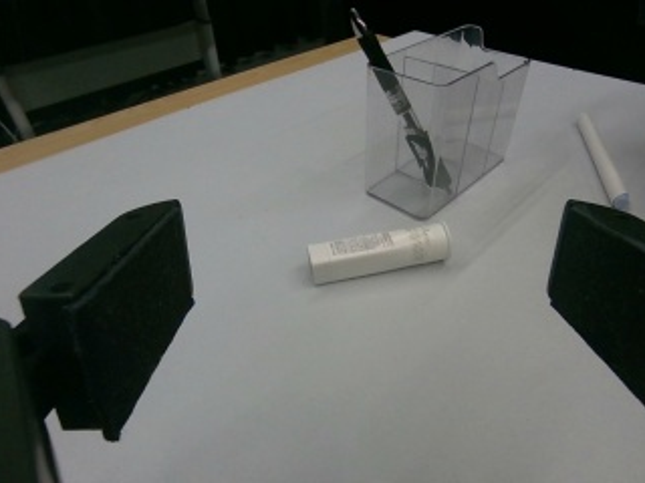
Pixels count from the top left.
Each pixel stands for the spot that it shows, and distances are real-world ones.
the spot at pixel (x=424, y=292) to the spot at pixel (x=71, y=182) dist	0.313 m.
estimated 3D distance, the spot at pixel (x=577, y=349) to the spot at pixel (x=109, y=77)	1.867 m.
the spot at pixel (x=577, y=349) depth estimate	0.228 m.
